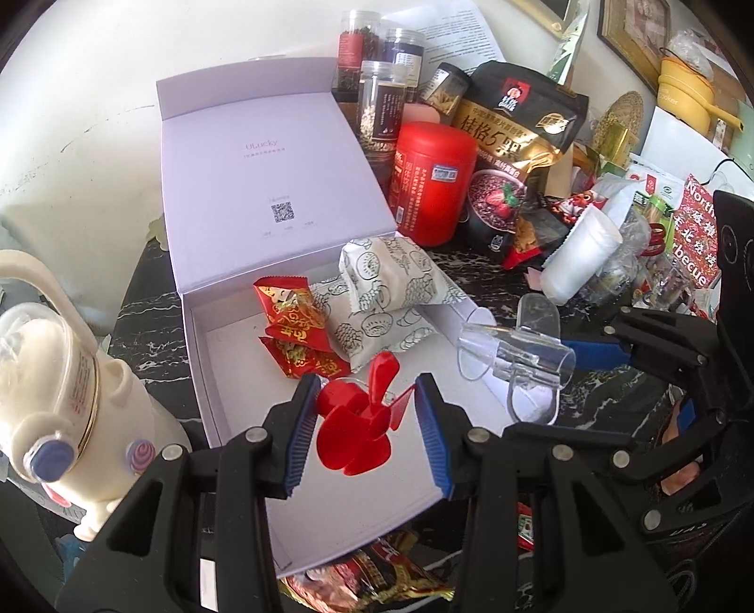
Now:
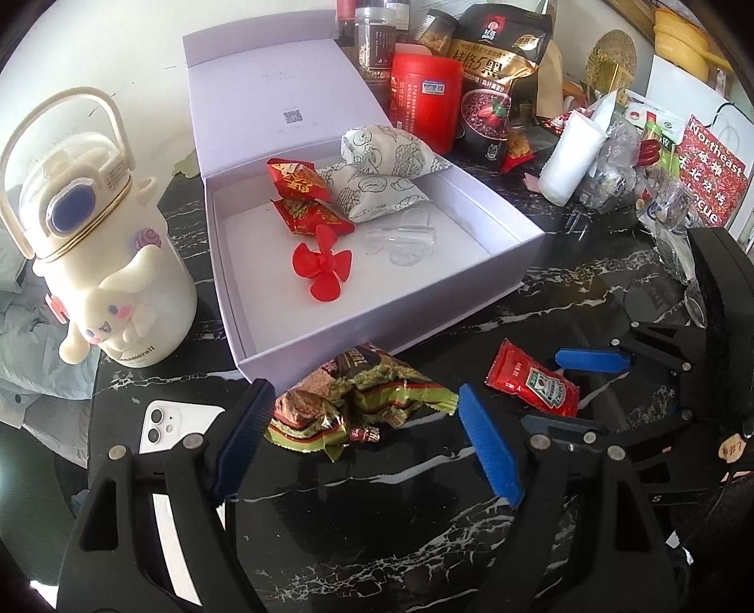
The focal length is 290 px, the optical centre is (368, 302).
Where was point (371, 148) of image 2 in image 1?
[379, 285]
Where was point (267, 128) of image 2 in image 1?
[252, 227]
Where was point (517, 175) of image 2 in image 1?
[520, 269]
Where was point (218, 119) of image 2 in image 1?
[194, 207]
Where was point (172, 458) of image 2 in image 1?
on the gripper
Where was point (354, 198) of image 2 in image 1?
[356, 337]
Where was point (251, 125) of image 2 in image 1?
[234, 221]
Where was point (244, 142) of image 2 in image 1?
[226, 247]
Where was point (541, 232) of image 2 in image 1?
[551, 395]
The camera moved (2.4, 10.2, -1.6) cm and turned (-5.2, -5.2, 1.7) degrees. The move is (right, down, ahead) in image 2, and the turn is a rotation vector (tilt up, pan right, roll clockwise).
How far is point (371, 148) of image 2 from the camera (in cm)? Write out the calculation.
Same point in image 1: (379, 285)
Lens distortion: too large to triangulate
Depth ≈ 22.9 cm
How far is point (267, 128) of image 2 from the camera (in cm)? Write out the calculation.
Same point in image 1: (252, 227)
Lens distortion: too large to triangulate
Depth ≈ 26.0 cm
